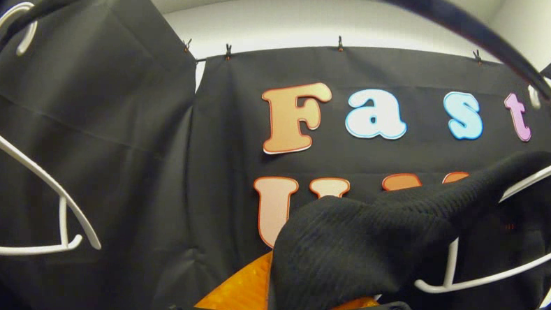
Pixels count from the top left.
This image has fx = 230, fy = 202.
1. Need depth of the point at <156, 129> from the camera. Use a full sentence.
Judging by eye, the point at <156, 129> is 73.0 cm from the camera.
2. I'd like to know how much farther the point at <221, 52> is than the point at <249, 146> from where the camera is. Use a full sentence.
Seen from the camera, the point at <221, 52> lies further off than the point at <249, 146> by about 20.2 cm.
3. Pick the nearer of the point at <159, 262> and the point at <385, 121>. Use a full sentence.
In this photo, of the point at <159, 262> and the point at <385, 121>, the one closer to the camera is the point at <159, 262>.
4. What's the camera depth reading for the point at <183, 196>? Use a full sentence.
In this image, the depth of the point at <183, 196> is roughly 78.9 cm.
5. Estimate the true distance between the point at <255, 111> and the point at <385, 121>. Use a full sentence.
The distance of the point at <255, 111> from the point at <385, 121> is about 54.1 cm.
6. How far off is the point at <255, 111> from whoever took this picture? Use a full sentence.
In camera coordinates, the point at <255, 111> has a depth of 92.4 cm.
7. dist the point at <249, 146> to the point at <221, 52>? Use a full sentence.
The distance separating the point at <249, 146> and the point at <221, 52> is roughly 66.7 cm.
